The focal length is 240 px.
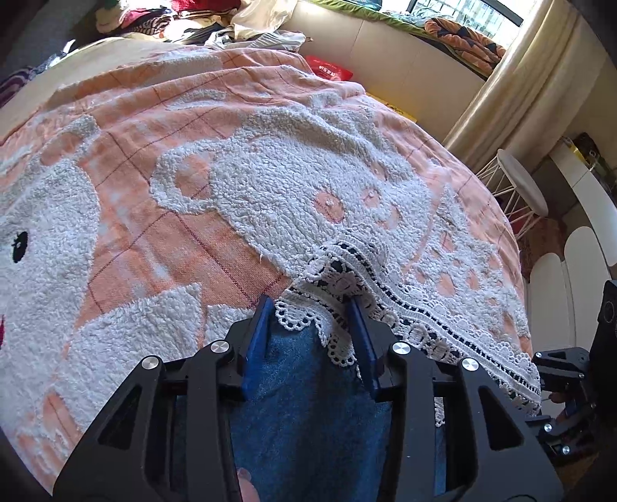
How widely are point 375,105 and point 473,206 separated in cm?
19.0

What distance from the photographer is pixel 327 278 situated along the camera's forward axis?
0.109 m

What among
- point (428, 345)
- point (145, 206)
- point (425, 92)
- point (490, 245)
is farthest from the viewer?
point (425, 92)

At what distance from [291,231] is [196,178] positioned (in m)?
0.079

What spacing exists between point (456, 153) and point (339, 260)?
1.382 metres

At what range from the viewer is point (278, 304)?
0.109 m

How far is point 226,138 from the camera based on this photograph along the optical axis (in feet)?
0.580

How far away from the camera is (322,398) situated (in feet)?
0.304

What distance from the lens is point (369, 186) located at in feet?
0.630

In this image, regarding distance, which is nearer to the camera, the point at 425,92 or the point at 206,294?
the point at 206,294

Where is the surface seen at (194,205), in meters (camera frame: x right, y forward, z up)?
(-0.073, 0.140, 0.027)

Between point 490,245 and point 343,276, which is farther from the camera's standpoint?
point 490,245

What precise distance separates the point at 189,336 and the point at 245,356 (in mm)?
48

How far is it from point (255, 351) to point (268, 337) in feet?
0.067

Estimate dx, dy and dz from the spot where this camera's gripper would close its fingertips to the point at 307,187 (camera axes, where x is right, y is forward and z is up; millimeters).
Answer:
(0, 33, 76)

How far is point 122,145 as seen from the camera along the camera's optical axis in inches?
5.89

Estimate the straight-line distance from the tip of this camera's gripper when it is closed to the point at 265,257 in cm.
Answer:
3.7

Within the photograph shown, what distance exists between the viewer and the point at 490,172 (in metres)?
0.880

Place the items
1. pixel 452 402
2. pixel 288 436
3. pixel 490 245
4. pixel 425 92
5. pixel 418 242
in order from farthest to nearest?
1. pixel 425 92
2. pixel 490 245
3. pixel 418 242
4. pixel 288 436
5. pixel 452 402

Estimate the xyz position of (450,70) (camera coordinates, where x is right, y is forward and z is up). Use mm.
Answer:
(796, 868, 982)

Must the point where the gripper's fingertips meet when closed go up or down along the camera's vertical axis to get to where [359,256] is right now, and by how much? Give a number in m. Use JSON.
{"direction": "up", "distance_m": 0.030}

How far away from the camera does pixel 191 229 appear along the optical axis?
5.16 inches

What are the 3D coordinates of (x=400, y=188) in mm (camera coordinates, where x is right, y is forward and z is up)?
(91, 216, 57)

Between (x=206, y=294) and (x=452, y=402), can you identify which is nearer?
(x=452, y=402)

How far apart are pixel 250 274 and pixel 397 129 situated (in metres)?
0.267

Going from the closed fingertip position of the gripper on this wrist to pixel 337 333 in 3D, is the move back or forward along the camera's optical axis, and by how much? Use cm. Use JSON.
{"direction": "back", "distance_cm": 2.3}

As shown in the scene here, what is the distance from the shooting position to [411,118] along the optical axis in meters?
1.177
